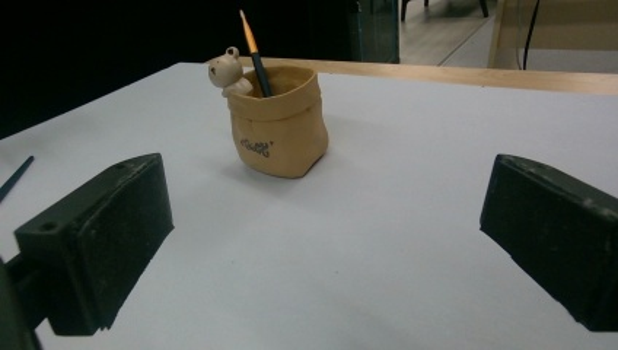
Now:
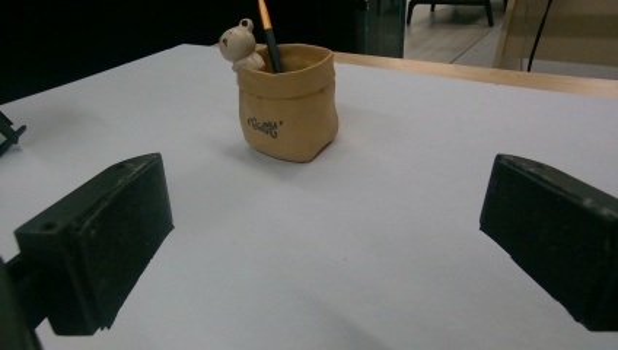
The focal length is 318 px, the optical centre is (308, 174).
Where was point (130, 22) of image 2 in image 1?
[127, 42]
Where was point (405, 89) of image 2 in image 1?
[394, 97]
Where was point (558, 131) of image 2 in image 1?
[541, 132]
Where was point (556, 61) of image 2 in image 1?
[551, 50]
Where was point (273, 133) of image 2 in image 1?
[265, 153]
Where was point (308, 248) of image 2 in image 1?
[302, 264]
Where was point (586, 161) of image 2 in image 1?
[567, 161]
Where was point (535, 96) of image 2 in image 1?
[520, 97]
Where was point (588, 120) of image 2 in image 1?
[570, 118]
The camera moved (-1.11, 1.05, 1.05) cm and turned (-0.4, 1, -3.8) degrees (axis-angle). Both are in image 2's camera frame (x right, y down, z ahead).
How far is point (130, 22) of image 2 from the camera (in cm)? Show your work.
In image 1: (127, 42)
Lens distortion: small
Corrected for the turn = (127, 42) rotated by (0.4, -1, 3.8) degrees = (128, 26)
Disparity in y = 26 - 22 = 4 px, too small to triangulate
Depth by eye ≈ 108.1 cm
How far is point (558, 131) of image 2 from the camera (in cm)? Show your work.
In image 1: (541, 132)
Lens distortion: small
Corrected for the turn = (541, 132) rotated by (0.4, -1, 3.8) degrees = (535, 145)
Disparity in x = 535 - 558 = -23 px
Pixels from centre = 535 - 308 = 227 px
Depth = (focal length * move right - pixels from centre * move ahead) / disparity = (318 * (-1.11) - 227 * 1.05) / (-23) = (-352.98 - 238.35) / (-23) = -591.33 / (-23) = 25.7 cm
